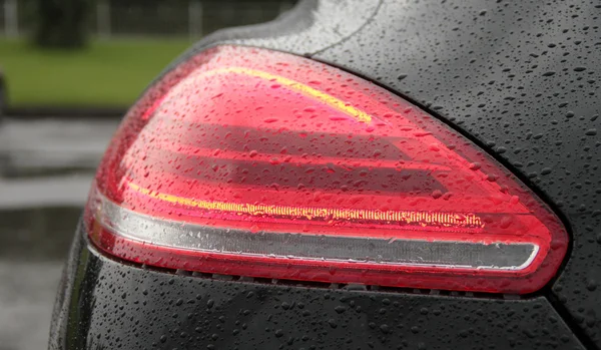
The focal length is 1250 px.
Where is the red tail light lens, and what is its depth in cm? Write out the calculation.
Location: (311, 183)
Opposite edges: (110, 146), (563, 231)
Span in the image = √((563 − 110)² + (231 − 146)²) = 461 px
True span ≈ 43.0 cm
Distance = focal length × true span / span in the image = 1250 × 43.0 / 461 = 116.6 cm
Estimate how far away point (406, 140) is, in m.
1.163
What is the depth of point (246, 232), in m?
1.166
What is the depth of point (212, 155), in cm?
117.6
